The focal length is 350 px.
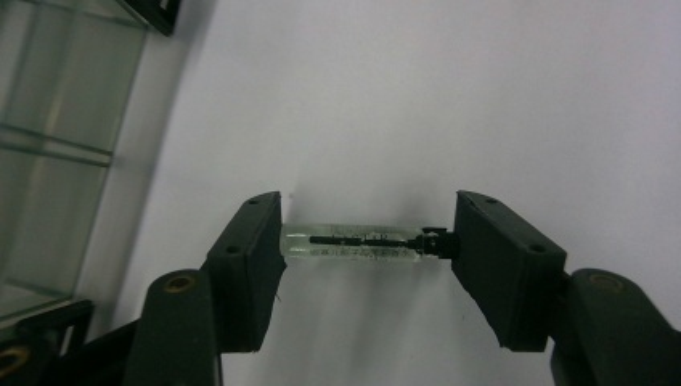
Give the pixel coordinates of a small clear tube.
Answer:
[354, 243]

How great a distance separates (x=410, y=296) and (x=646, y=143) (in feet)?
0.305

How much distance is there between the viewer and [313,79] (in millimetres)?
117

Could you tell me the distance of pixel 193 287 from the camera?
61 mm

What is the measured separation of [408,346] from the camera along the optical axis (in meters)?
0.113

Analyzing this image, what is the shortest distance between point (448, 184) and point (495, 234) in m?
0.042

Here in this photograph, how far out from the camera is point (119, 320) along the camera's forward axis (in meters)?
0.114

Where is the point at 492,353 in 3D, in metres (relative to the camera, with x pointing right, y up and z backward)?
(0.049, -0.052, -0.112)

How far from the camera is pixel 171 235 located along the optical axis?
11.5cm

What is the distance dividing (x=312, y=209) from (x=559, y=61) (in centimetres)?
9.6

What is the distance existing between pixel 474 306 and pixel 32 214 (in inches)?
5.86

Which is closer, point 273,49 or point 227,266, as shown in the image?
point 227,266

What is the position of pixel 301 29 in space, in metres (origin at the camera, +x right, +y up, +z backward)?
(-0.013, 0.055, -0.118)

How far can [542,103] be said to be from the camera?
11.5cm

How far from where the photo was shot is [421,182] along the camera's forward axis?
115mm

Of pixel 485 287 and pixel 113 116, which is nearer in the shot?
pixel 485 287

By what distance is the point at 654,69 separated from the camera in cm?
11.5
